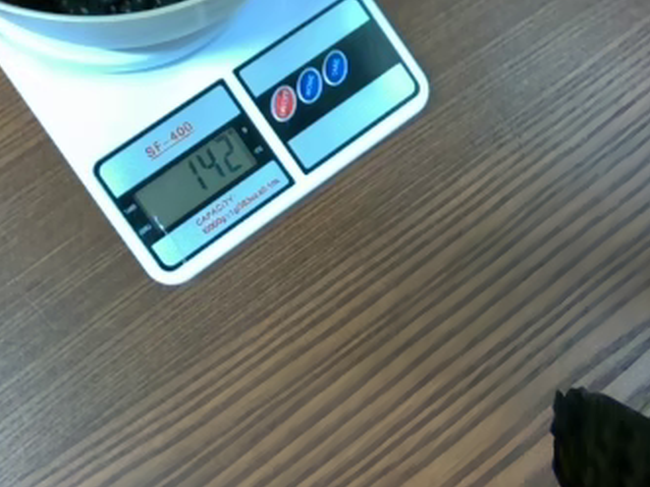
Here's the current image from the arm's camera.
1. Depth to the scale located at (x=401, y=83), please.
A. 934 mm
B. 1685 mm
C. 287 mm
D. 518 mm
C
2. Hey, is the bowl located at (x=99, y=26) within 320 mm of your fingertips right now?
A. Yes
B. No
A
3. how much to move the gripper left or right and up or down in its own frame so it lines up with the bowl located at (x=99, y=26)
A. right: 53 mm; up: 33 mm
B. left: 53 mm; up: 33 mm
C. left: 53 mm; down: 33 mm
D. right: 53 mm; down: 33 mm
B
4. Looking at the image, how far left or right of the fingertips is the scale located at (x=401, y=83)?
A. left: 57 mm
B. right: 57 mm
B
